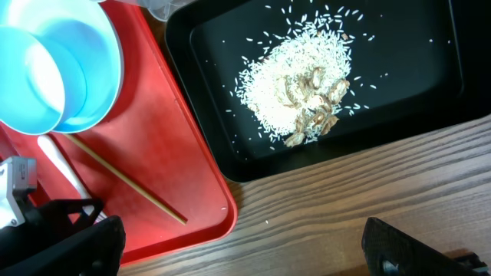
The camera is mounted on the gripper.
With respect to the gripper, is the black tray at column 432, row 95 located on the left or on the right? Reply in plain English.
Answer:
To bring the tool in line with the black tray at column 432, row 95, nudge it right.
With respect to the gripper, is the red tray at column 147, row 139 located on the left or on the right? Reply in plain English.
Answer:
To bring the tool in line with the red tray at column 147, row 139, nudge it left.
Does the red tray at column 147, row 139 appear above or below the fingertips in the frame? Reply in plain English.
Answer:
In the frame, the red tray at column 147, row 139 is above the fingertips.
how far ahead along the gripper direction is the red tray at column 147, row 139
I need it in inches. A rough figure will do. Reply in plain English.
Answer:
The approach depth from the fingertips to the red tray at column 147, row 139 is about 9in.
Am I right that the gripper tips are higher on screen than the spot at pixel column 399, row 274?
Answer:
Yes.
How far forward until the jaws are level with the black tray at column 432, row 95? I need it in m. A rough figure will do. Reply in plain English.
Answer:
Depth-wise, along the approach, the black tray at column 432, row 95 lies in front of the fingers by 0.18m.
